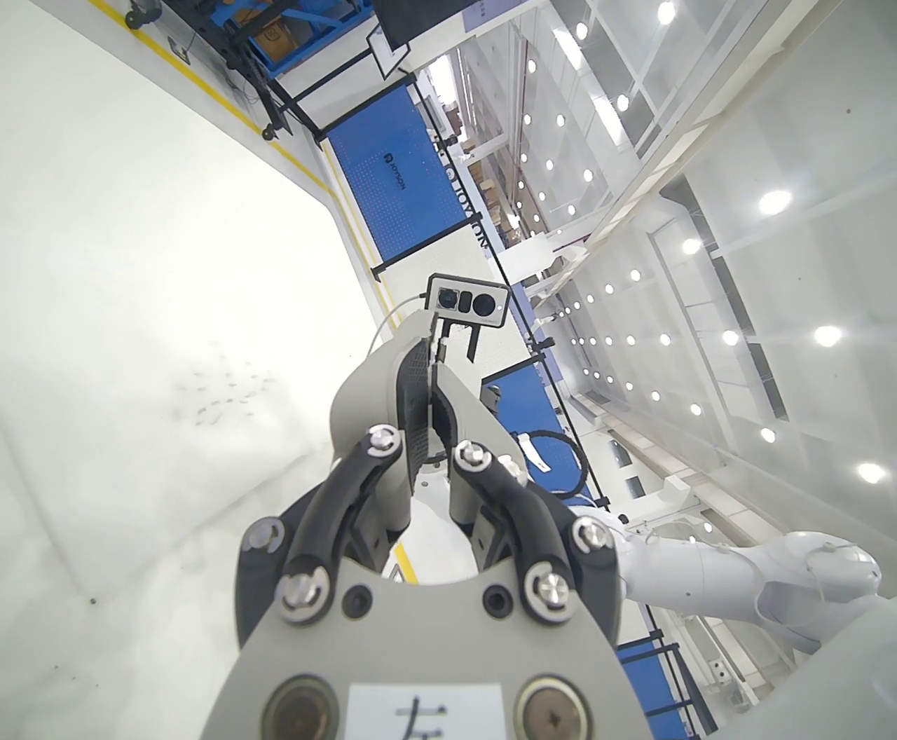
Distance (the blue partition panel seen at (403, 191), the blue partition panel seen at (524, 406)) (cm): 227
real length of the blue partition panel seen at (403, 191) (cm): 140
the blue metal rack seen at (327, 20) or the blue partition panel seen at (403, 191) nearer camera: blue metal rack
